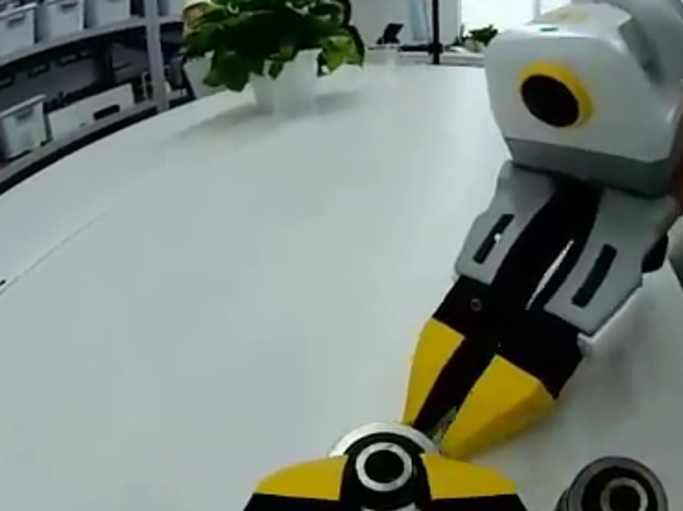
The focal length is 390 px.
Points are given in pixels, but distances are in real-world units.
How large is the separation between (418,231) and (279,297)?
117mm

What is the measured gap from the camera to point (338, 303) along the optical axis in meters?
0.228

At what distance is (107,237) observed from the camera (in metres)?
0.351

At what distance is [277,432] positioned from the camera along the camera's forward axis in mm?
156

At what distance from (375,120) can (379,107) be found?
123 mm

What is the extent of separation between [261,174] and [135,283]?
0.210 meters

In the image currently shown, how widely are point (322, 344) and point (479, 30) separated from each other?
453.5 centimetres

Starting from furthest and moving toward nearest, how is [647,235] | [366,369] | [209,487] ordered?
[366,369] → [209,487] → [647,235]

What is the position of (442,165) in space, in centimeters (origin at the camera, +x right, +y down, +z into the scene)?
(10.8, -10.1, 41.4)

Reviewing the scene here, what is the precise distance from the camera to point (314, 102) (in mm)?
826

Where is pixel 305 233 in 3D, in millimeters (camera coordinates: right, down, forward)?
(-28, -17, 303)

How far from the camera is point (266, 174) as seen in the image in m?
0.435

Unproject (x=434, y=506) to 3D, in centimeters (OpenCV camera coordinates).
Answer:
(1.9, 5.6, 7.3)

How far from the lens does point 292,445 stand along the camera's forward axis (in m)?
0.150

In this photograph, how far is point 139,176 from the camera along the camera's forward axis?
0.516 m

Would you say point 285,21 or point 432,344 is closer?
point 432,344

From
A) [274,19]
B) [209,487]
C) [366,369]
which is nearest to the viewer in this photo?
[209,487]

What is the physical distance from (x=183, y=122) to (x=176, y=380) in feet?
2.675

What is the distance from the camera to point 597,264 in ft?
0.394

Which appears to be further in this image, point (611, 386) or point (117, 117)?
point (117, 117)

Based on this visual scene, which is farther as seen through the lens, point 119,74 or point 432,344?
point 119,74

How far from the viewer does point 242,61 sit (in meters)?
0.690

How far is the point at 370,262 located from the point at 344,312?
2.04 inches
